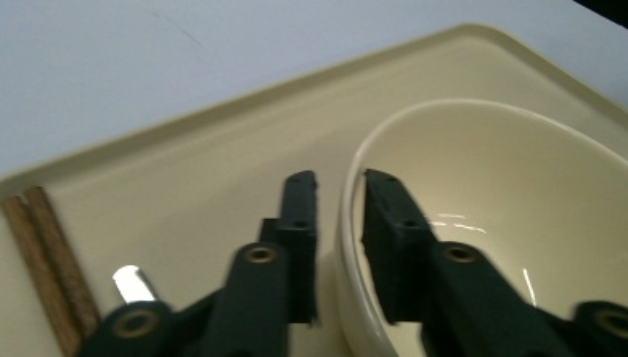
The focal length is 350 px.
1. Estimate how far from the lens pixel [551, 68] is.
28.0 cm.
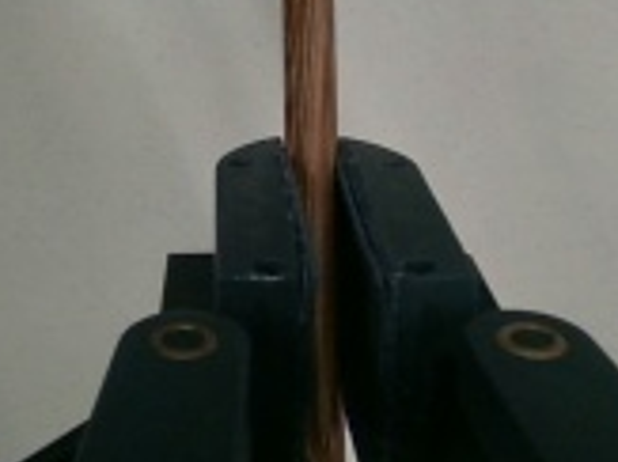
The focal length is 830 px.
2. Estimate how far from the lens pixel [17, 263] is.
19.0 cm.
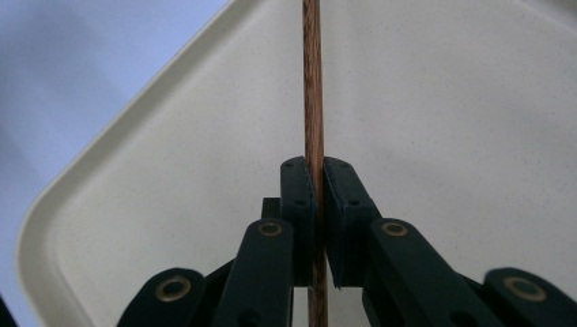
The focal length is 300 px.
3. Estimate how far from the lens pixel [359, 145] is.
13.8 cm.
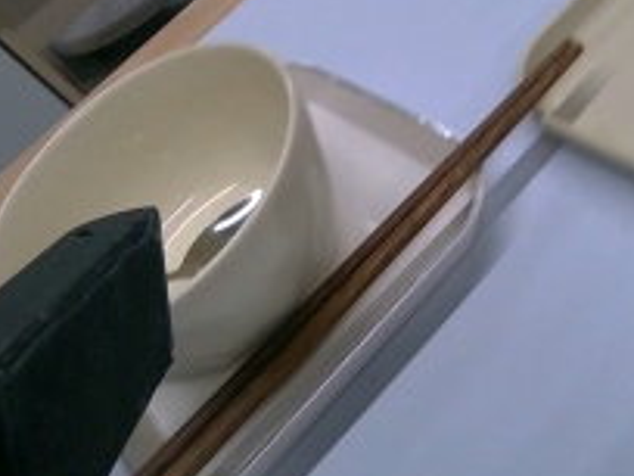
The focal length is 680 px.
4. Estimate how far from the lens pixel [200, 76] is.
24.8 cm.
